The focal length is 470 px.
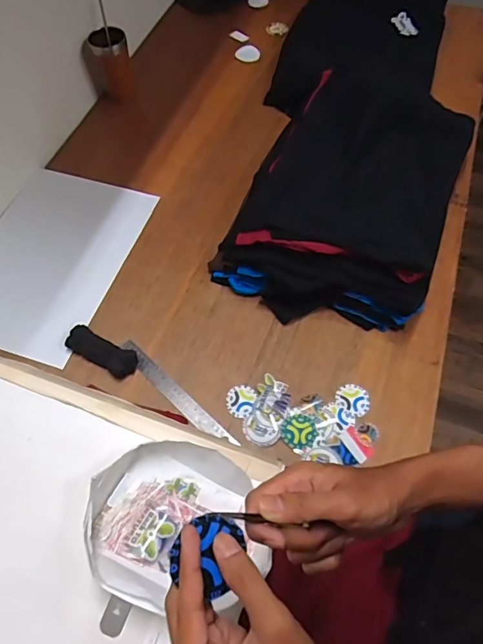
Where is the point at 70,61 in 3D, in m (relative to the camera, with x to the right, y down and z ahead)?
(-0.378, -0.576, 1.036)

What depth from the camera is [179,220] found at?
97.7 cm

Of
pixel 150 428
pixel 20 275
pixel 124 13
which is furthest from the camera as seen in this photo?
pixel 124 13

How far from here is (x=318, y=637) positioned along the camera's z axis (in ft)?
1.955

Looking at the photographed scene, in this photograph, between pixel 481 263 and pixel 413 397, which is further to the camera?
pixel 481 263

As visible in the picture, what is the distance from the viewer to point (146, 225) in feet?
3.225

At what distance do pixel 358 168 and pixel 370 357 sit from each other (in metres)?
0.374

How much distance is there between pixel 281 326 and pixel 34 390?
41.9 centimetres

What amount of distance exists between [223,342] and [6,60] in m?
0.747

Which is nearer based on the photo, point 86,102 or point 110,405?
point 110,405

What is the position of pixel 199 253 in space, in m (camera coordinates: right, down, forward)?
(-0.083, -0.134, 0.919)

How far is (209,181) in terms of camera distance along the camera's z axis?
101.9 centimetres

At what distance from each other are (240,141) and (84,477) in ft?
2.685

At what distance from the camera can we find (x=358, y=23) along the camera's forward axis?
1.279 m

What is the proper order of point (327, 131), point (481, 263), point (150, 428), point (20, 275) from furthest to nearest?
point (481, 263) → point (327, 131) → point (20, 275) → point (150, 428)

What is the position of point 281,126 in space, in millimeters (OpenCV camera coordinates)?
(93, -458, 1098)

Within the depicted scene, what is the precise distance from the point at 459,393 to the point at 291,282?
3.503ft

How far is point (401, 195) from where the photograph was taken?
0.850m

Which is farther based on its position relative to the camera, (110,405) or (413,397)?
(413,397)

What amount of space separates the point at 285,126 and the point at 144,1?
0.687m

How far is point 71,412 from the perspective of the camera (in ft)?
1.922

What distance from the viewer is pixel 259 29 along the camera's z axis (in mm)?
1272

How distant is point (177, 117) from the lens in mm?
1129
